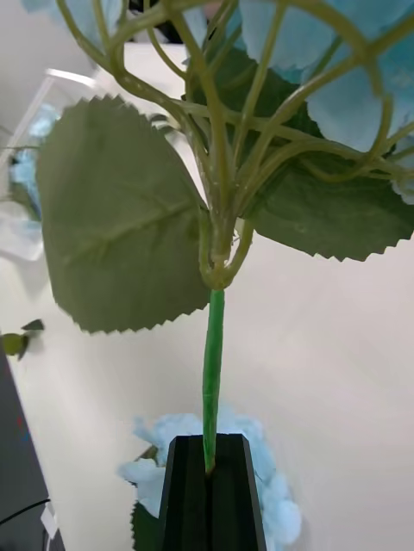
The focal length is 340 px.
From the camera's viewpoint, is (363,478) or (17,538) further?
(17,538)

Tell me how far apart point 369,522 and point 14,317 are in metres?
0.72

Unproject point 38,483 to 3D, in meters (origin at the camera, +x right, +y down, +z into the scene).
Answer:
(-0.832, 1.050, 1.698)

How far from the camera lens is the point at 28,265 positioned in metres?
0.67

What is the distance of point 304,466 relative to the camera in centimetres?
30.1

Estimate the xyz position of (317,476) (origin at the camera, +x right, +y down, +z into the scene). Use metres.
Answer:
(0.100, 0.174, 0.292)

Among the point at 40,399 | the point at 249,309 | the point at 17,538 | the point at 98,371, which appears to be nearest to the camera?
the point at 249,309

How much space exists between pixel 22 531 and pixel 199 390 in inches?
74.09

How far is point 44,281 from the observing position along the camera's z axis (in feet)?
2.30

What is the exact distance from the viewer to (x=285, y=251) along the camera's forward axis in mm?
385

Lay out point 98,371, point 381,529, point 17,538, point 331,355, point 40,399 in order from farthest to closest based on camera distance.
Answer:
point 17,538 → point 40,399 → point 98,371 → point 331,355 → point 381,529

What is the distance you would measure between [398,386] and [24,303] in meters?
0.70

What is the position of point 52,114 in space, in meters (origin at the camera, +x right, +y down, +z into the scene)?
(-0.344, -0.373, 0.769)

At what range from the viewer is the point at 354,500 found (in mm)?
271

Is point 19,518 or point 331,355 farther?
point 19,518

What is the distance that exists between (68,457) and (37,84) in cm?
221.6

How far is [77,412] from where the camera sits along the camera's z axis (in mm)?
509

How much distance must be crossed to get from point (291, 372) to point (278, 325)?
0.05 m

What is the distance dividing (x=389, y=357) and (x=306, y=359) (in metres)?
0.07

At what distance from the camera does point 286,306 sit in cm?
36.2

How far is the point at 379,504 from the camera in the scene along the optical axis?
26.1cm

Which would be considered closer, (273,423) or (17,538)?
(273,423)

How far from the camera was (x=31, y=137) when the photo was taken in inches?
30.23
